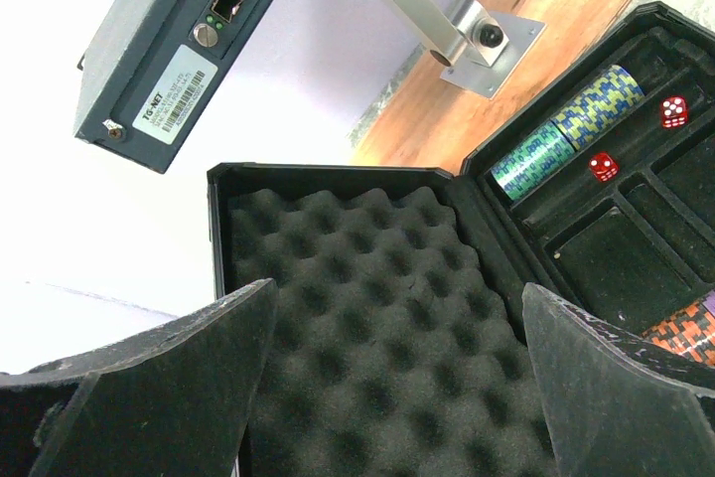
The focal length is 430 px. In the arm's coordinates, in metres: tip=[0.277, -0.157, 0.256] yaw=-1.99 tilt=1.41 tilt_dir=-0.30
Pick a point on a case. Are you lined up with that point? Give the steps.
Case: pixel (623, 245)
Spot straight below the gripper: (594, 385)
Offset right in the picture ≈ 0.041 m
Offset up in the picture ≈ 0.102 m
Picture right, in the arm's axes = (cos(yaw), sin(yaw)) = (cos(-1.99), sin(-1.99)) = (-0.407, -0.913)
Picture up, in the arm's axes = (-sin(yaw), cos(yaw)) = (0.913, -0.407)
Move = offset right · picture right + offset up · picture up = 0.041 · (-0.407, -0.913) + 0.102 · (0.913, -0.407) = (0.076, -0.079) m
New position = tip + move = (0.277, -0.157) + (0.076, -0.079) = (0.353, -0.236) m
Length of the move = √(0.076² + (-0.079)²) = 0.110 m
Lined up (within 0.02 m)? 0.110 ≥ 0.02, so no
